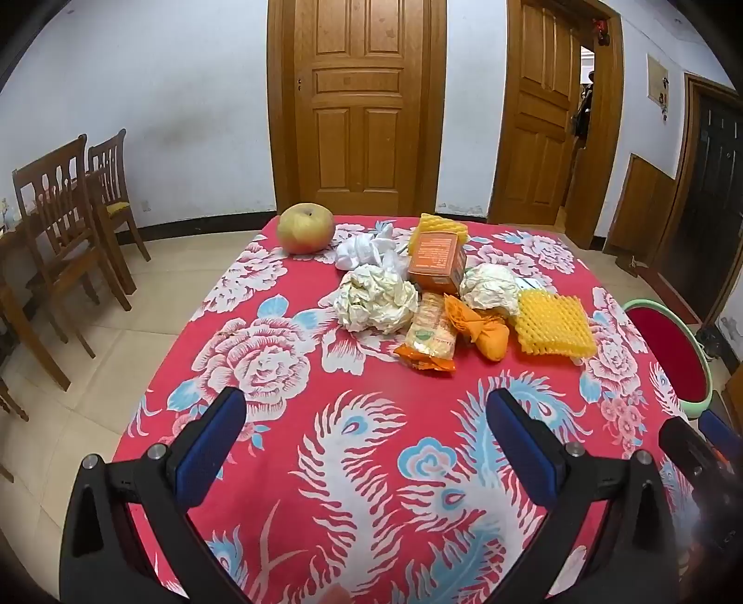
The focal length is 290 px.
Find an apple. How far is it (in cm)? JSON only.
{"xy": [304, 228], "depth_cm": 32.9}
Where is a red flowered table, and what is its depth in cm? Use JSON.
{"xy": [371, 464], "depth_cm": 16.1}
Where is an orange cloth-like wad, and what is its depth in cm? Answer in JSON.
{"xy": [483, 332], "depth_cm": 22.5}
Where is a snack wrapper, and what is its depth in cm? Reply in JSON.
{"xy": [429, 336], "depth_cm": 22.1}
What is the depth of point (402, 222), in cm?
45.7
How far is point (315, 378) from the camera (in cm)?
21.4
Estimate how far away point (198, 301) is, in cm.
118.6
